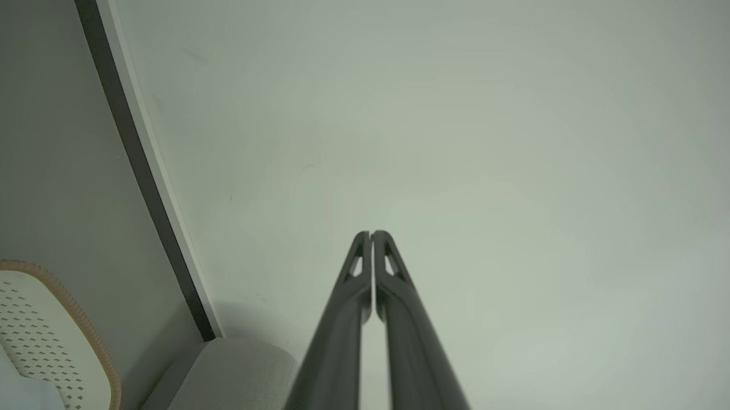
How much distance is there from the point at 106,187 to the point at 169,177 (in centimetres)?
11.1

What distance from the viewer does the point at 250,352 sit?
662 millimetres

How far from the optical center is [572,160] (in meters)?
0.56

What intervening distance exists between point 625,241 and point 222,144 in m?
0.95

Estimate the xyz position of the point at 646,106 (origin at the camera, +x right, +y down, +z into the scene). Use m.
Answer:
(0.541, -0.214, 0.508)

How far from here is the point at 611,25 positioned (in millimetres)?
449

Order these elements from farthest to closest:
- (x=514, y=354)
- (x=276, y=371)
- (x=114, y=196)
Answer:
(x=514, y=354) > (x=276, y=371) > (x=114, y=196)

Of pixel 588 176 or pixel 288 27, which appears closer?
pixel 288 27

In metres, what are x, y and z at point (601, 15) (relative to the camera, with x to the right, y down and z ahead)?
(0.399, -0.341, 0.443)

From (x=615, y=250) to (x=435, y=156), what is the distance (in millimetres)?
524

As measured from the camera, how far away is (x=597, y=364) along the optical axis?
866 mm

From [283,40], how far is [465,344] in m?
0.90

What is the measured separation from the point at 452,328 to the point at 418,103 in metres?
0.63

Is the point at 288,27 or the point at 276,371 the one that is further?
the point at 276,371

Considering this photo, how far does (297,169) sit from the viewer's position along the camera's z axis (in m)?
0.58

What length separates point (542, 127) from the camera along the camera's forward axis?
53.5 cm

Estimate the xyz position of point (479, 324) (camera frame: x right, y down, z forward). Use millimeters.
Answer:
(328, 309, 792)

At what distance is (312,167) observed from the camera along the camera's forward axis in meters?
0.58

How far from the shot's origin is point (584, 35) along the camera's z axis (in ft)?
1.50

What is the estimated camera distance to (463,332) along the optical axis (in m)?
0.81

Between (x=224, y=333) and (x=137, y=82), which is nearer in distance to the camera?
(x=137, y=82)

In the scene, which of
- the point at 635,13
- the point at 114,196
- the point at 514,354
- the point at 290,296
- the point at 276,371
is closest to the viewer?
the point at 635,13

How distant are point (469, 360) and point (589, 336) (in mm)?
360
